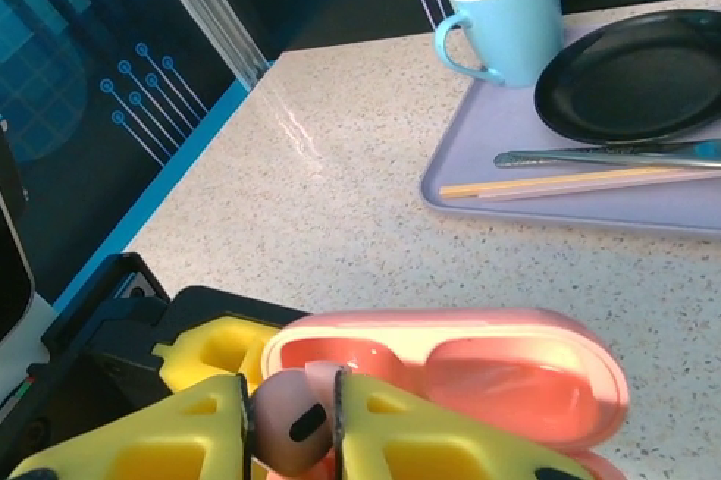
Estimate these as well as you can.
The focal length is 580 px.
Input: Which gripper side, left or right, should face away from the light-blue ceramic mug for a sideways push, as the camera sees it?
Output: left
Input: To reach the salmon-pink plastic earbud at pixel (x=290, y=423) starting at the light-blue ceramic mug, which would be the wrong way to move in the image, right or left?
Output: right
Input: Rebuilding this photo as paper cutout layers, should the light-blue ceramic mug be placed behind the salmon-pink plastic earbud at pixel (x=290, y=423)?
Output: yes
